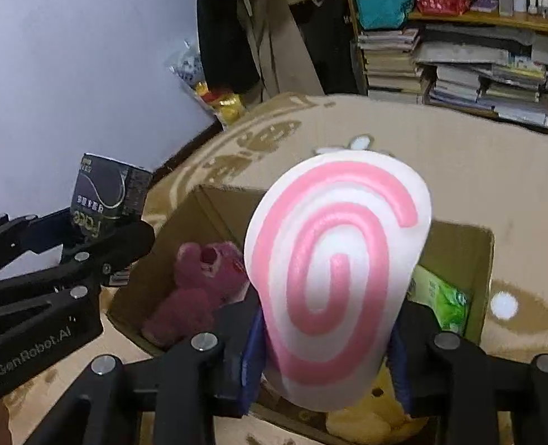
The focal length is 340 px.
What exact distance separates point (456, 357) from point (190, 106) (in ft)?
4.55

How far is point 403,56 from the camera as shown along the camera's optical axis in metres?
0.94

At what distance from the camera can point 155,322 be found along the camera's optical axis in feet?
0.88

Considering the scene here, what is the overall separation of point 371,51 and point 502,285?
96.1 centimetres

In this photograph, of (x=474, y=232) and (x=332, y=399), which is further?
(x=474, y=232)

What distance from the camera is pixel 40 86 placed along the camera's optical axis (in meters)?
0.87

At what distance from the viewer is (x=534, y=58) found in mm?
732

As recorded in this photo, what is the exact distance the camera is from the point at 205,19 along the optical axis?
0.97 meters

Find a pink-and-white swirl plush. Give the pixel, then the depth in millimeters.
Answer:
[332,287], 90 millimeters

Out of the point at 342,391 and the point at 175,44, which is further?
the point at 175,44

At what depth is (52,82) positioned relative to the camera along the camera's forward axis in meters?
0.90

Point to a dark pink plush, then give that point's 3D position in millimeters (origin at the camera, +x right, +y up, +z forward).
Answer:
[204,293], at (-59, -60, 283)

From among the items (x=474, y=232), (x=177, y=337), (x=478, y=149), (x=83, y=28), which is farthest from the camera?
(x=83, y=28)

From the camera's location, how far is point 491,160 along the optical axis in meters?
0.36

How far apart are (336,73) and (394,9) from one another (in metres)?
0.35

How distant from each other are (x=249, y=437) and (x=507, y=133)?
1.562 ft

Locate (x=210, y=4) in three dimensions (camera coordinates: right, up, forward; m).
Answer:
(-0.227, 0.679, 0.926)

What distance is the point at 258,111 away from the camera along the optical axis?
0.65 m

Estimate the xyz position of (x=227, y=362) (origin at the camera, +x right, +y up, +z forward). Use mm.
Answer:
(-12, -34, 78)
